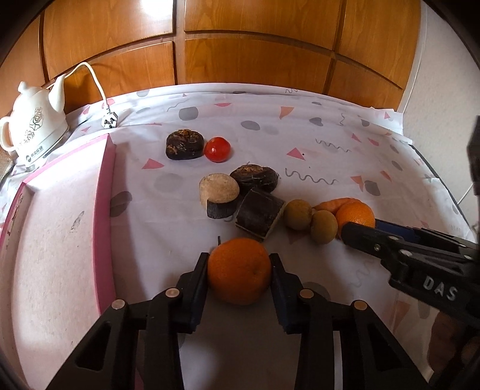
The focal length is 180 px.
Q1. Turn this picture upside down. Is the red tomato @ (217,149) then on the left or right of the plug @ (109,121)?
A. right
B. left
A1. B.

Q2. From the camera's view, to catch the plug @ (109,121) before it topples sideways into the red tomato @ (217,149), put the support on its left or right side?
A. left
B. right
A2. B.

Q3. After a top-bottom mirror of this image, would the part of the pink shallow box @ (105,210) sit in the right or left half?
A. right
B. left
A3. B.

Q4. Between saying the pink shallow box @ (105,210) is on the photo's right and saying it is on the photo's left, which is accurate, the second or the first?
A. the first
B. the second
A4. B.

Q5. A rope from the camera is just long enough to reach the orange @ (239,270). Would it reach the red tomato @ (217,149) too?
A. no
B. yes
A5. A.

